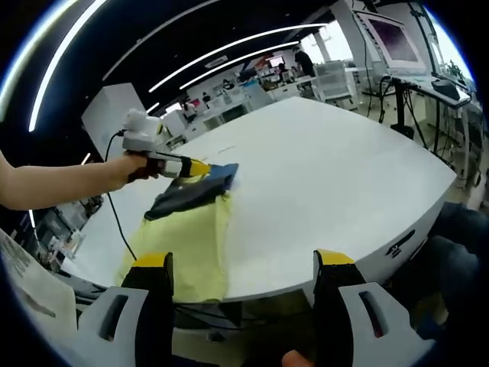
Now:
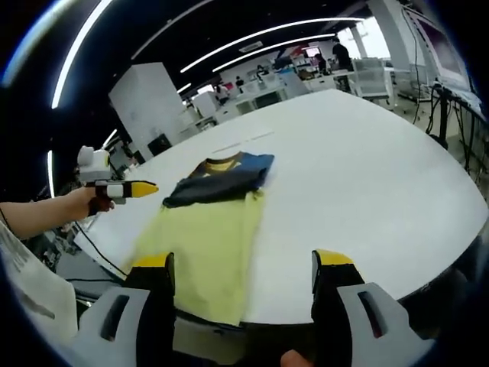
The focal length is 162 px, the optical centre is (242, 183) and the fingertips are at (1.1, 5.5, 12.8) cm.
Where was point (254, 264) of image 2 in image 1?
[227, 256]
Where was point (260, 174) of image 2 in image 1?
[226, 180]
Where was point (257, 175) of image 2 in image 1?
[223, 181]
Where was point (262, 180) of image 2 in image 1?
[228, 184]
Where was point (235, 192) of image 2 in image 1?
[206, 197]
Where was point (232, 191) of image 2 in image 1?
[204, 197]
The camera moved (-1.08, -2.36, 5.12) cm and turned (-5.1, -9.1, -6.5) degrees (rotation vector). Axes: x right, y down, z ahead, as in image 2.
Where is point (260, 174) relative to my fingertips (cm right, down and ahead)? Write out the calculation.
Same point in image 1: (226, 180)
Lens distortion: small
Without the rotation = (226, 180) rotated by (5.1, 9.1, 6.5) degrees = (253, 165)
Parallax in y = 165 - 174 = -9 px, too small to triangulate
Depth ≈ 34.2 cm
Right of the camera = (x - centre x) × depth / focal length = (260 - 242) × 34.2 / 162 = 3.8 cm
Down from the camera = (y - centre y) × depth / focal length = (174 - 183) × 34.2 / 162 = -1.9 cm
From the fingertips = (right, down, depth) - fingertips = (3.8, -1.9, 34.2) - (1.1, 5.5, 12.8) = (2.7, -7.4, 21.4) cm
Between the fingers? no
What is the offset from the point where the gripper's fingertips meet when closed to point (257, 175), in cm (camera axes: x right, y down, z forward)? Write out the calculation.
Same point in image 1: (223, 181)
Lens distortion: small
Without the rotation = (223, 181) rotated by (5.1, 9.1, 6.5) degrees = (250, 166)
Parallax in y = 166 - 175 = -9 px, too small to triangulate
Depth ≈ 33.2 cm
Right of the camera = (x - centre x) × depth / focal length = (257 - 242) × 33.2 / 162 = 3.1 cm
Down from the camera = (y - centre y) × depth / focal length = (175 - 183) × 33.2 / 162 = -1.6 cm
From the fingertips = (right, down, depth) - fingertips = (3.1, -1.6, 33.2) - (1.1, 5.5, 12.8) = (2.0, -7.1, 20.4) cm
Between the fingers? no
